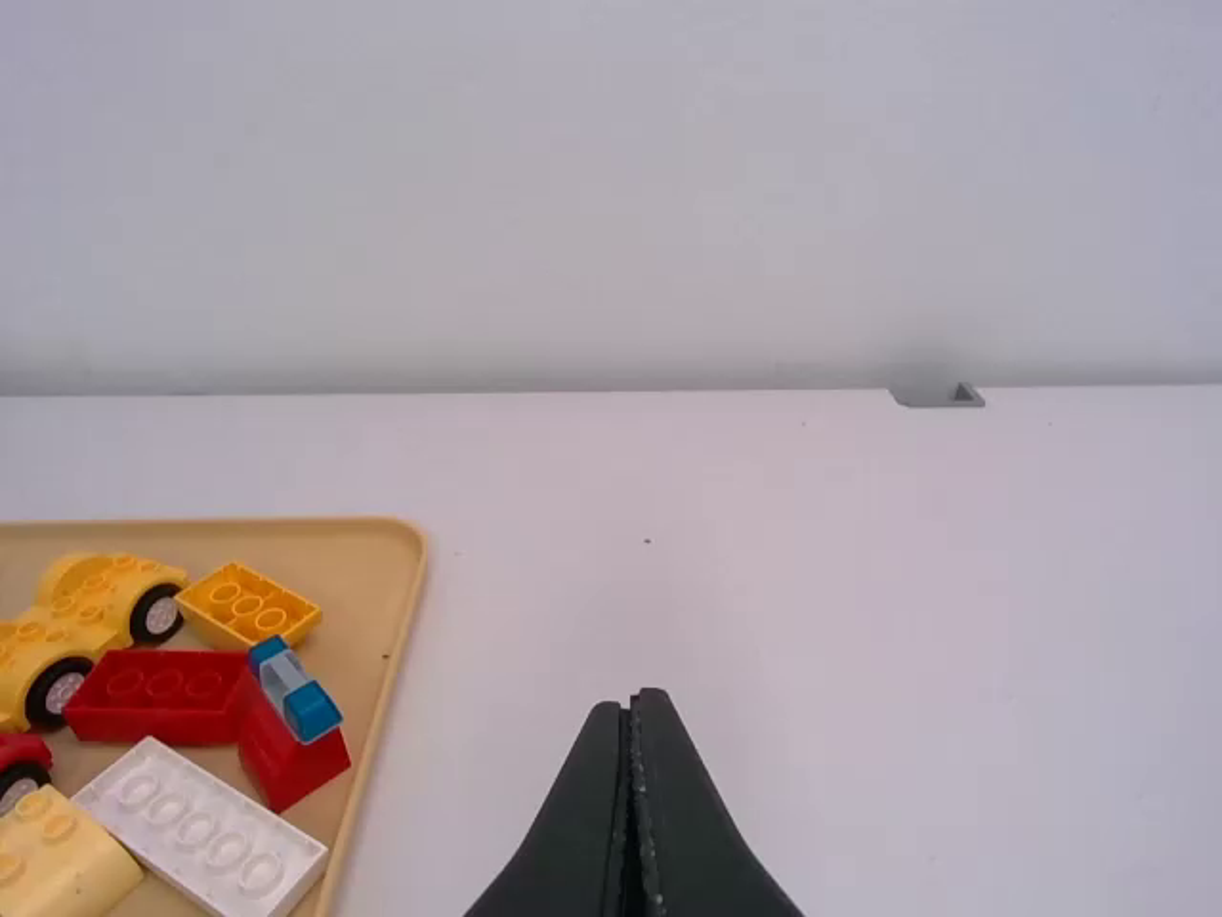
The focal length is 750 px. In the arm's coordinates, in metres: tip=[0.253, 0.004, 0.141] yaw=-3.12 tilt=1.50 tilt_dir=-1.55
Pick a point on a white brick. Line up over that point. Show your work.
White brick: at (201, 831)
Spot straight below the gripper: below the image
Gap right in the image ≈ -0.148 m
Gap up in the image ≈ 0.091 m
Image right, in the arm's axes = (cos(yaw), sin(yaw)) = (cos(-3.12), sin(-3.12)) = (-1.000, -0.022)
Image up, in the arm's axes = (-sin(yaw), cos(yaw)) = (0.022, -1.000)
Move = gap right * image right + gap up * image up = -0.148 * (-1.000, -0.022) + 0.091 * (0.022, -1.000) = (0.150, -0.088) m
Goal = tip + move = (0.253, 0.004) + (0.150, -0.088) = (0.403, -0.084) m
Length of the move = sqrt(0.150^2 + (-0.088)^2) = 0.174 m
Lined up before the move (within 0.02 m)? 0.174 >= 0.02, so no
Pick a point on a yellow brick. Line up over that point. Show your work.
Yellow brick: at (249, 604)
Spot straight below the gripper: below the image
Gap right in the image ≈ -0.175 m
Gap up in the image ≈ 0.196 m
Image right, in the arm's axes = (cos(yaw), sin(yaw)) = (cos(-3.12), sin(-3.12)) = (-1.000, -0.022)
Image up, in the arm's axes = (-sin(yaw), cos(yaw)) = (0.022, -1.000)
Move = gap right * image right + gap up * image up = -0.175 * (-1.000, -0.022) + 0.196 * (0.022, -1.000) = (0.179, -0.192) m
Goal = tip + move = (0.253, 0.004) + (0.179, -0.192) = (0.432, -0.188) m
Length of the move = sqrt(0.179^2 + (-0.192)^2) = 0.262 m
Lined up before the move (within 0.02 m)? 0.262 >= 0.02, so no
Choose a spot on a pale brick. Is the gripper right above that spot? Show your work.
Pale brick: at (58, 870)
Spot straight below the gripper: below the image
Gap right in the image ≈ -0.186 m
Gap up in the image ≈ 0.077 m
Image right, in the arm's axes = (cos(yaw), sin(yaw)) = (cos(-3.12), sin(-3.12)) = (-1.000, -0.022)
Image up, in the arm's axes = (-sin(yaw), cos(yaw)) = (0.022, -1.000)
Move = gap right * image right + gap up * image up = -0.186 * (-1.000, -0.022) + 0.077 * (0.022, -1.000) = (0.188, -0.073) m
Goal = tip + move = (0.253, 0.004) + (0.188, -0.073) = (0.441, -0.069) m
Length of the move = sqrt(0.188^2 + (-0.073)^2) = 0.202 m
Lined up (within 0.02 m)? 0.202 >= 0.02, so no
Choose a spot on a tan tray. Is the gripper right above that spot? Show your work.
Tan tray: at (363, 564)
Spot straight below the gripper: below the image
Gap right in the image ≈ -0.141 m
Gap up in the image ≈ 0.247 m
Image right, in the arm's axes = (cos(yaw), sin(yaw)) = (cos(-3.12), sin(-3.12)) = (-1.000, -0.022)
Image up, in the arm's axes = (-sin(yaw), cos(yaw)) = (0.022, -1.000)
Move = gap right * image right + gap up * image up = -0.141 * (-1.000, -0.022) + 0.247 * (0.022, -1.000) = (0.146, -0.244) m
Goal = tip + move = (0.253, 0.004) + (0.146, -0.244) = (0.399, -0.240) m
Length of the move = sqrt(0.146^2 + (-0.244)^2) = 0.284 m
Lined up (within 0.02 m)? 0.284 >= 0.02, so no
